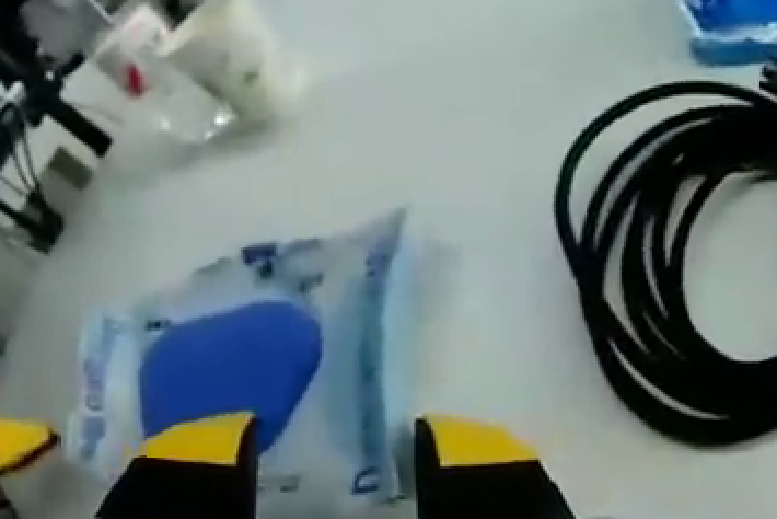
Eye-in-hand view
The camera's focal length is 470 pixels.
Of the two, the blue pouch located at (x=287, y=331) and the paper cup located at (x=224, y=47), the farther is the paper cup.
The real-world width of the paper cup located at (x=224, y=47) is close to 5.5 cm.
